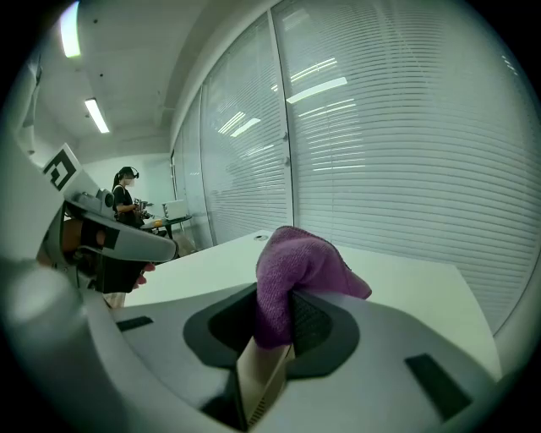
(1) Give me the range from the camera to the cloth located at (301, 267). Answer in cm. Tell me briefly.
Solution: Around 9.6 centimeters.
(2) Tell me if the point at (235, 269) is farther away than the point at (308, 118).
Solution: No.
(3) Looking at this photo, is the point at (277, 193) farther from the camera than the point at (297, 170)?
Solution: Yes.
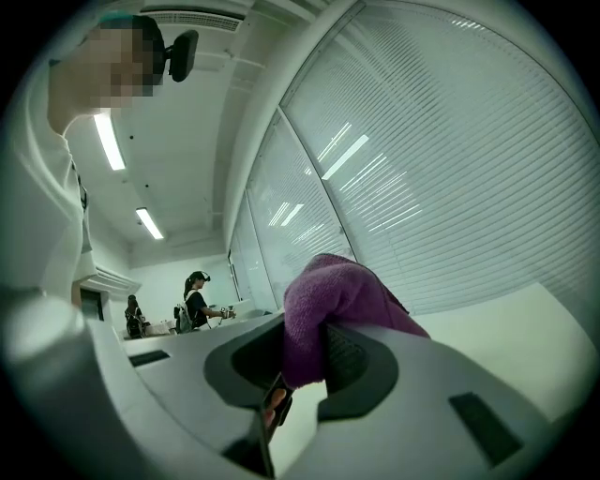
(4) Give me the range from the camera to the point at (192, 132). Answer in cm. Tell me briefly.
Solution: Around 151.6 centimeters.
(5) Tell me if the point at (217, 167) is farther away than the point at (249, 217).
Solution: Yes.
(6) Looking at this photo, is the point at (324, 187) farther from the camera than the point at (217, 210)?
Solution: No.
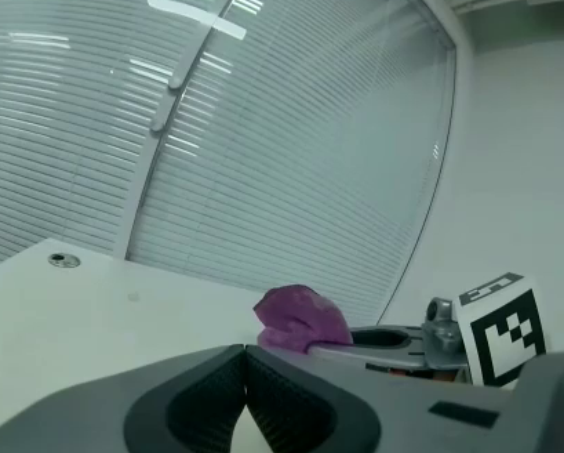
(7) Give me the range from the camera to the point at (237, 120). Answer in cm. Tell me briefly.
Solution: Around 50.3 centimeters.
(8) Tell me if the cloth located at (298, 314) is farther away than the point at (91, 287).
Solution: No.
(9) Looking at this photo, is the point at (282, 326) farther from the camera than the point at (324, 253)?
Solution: No.
